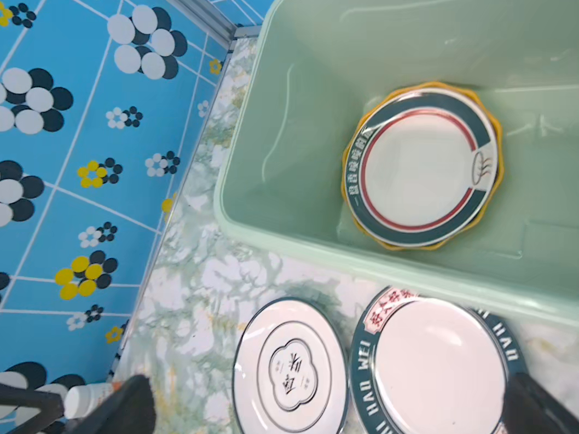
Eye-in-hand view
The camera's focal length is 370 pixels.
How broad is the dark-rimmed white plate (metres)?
0.186
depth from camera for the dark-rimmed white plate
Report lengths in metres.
0.432
